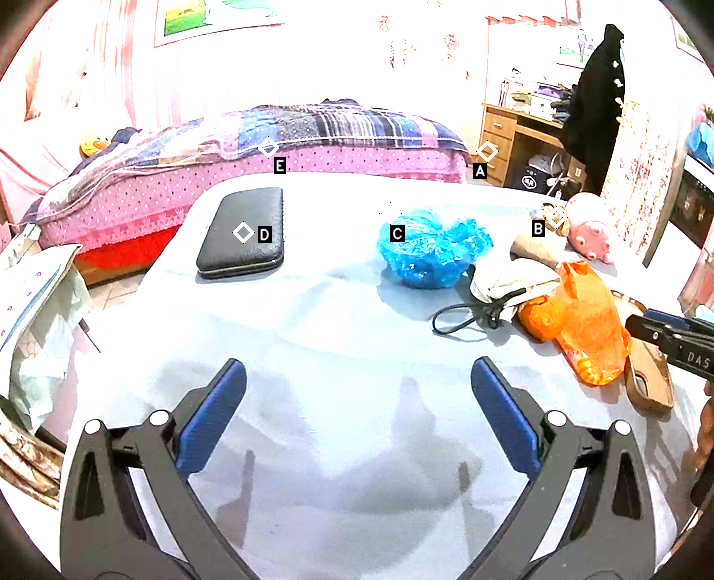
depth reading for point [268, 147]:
34.4 in
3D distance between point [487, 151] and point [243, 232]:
99.7 in
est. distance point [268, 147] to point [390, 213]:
31.1 in
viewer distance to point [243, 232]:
9.6 in
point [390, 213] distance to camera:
11.8 in
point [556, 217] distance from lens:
11.1 in
